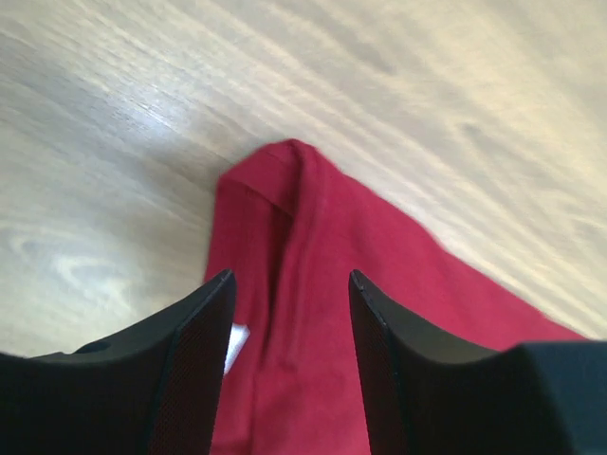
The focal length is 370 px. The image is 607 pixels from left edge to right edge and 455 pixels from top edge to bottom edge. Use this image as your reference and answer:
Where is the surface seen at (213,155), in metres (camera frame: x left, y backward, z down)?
(0.044, -0.177, -0.036)

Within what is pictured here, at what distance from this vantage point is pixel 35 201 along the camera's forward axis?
0.16 meters

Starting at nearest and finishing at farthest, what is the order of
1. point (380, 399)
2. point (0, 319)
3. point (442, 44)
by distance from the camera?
1. point (380, 399)
2. point (0, 319)
3. point (442, 44)

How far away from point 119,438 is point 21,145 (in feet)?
0.48

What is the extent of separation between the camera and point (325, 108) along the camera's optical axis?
7.39 inches

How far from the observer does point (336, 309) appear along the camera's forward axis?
0.20 m

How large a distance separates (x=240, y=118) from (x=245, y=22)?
43mm

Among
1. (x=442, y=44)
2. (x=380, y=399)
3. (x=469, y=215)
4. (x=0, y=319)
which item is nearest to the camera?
(x=380, y=399)

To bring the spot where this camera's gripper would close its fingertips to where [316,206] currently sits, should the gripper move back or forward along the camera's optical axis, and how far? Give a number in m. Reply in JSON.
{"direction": "forward", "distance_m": 0.036}

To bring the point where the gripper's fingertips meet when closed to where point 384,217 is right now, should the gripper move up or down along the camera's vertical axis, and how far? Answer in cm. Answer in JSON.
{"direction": "up", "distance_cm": 2.7}

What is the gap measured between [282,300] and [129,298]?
0.07m

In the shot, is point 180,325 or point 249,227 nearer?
point 180,325

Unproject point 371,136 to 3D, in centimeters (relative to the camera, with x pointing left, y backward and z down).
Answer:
(-3.5, -19.8, -5.1)

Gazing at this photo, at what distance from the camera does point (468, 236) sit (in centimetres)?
22.8

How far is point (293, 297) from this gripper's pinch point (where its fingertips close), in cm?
4.8

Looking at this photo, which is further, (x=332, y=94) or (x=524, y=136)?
(x=524, y=136)

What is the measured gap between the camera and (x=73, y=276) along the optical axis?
0.17m

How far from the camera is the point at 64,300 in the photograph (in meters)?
0.17

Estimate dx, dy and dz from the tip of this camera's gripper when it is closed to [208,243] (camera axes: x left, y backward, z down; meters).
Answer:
(0.042, -0.035, -0.013)

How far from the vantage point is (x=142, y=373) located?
0.07m

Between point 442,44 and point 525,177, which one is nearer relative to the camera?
point 442,44

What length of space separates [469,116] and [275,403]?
196 mm

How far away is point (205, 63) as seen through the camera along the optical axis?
16.8 centimetres

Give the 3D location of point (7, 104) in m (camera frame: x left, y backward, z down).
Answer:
(0.123, -0.151, -0.052)

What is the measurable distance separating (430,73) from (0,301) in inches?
9.35

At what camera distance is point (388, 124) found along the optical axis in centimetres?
19.9

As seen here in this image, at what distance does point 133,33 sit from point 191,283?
11.6 centimetres
